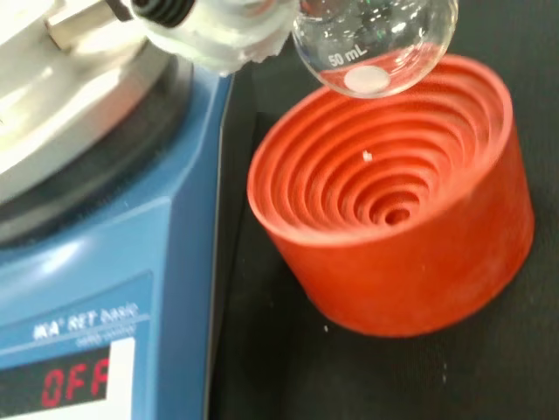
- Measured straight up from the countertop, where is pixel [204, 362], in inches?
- 1.1 inches
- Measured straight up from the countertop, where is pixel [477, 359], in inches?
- 0.0 inches
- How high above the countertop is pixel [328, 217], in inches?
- 1.0 inches
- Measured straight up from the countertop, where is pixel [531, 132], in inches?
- 0.0 inches
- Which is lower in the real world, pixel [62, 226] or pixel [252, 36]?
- pixel [62, 226]
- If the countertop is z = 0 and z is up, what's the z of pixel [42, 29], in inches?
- 4.4 inches
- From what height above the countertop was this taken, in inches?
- 6.3 inches
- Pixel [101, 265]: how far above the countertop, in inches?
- 2.3 inches
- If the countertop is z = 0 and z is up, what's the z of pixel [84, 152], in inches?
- 3.1 inches
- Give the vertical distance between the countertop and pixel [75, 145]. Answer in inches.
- 3.3 inches
